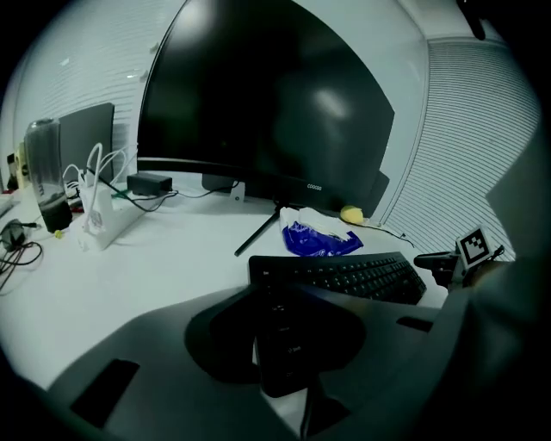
Question: How far does the camera sit from the surface at (196, 211)? Tell me briefly.
Answer: 272 mm or so.

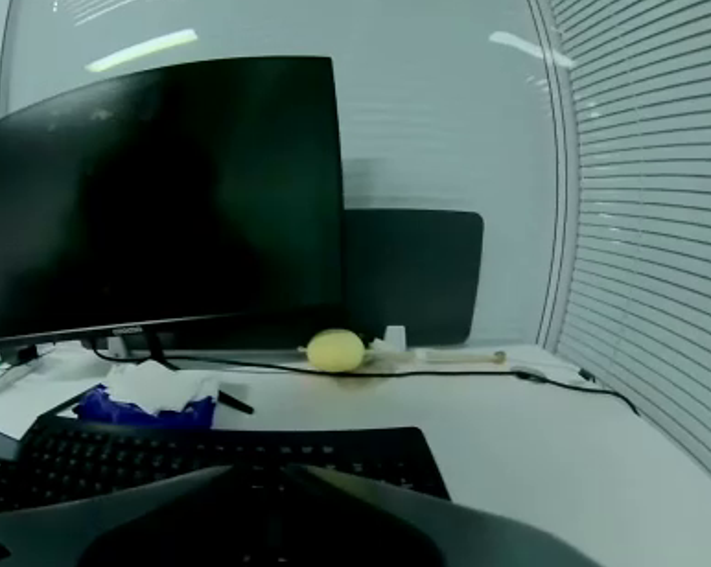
Question: How far does the camera sit from the surface at (378, 302)? Tell me briefly.
Answer: 497 mm or so.

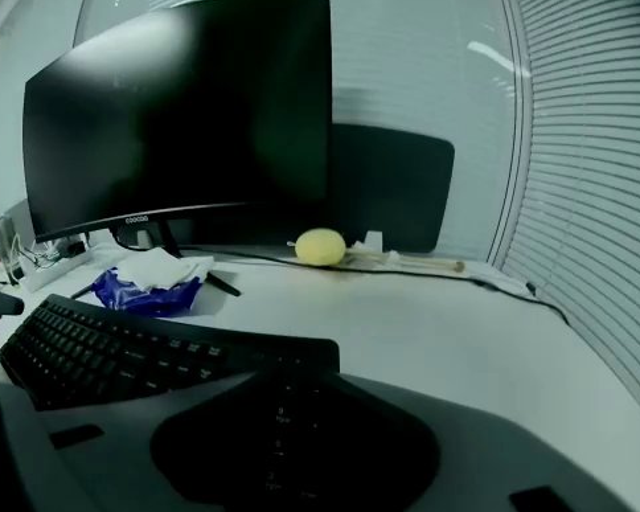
Question: How far does the camera sit from the surface at (183, 263)? Tell me briefly.
Answer: 254 mm or so.

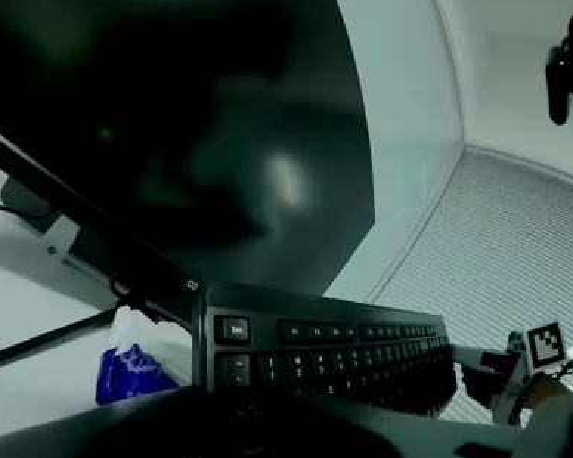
Question: How far does the camera sit from the surface at (319, 277)? Tell me briefly.
Answer: 434 mm or so.

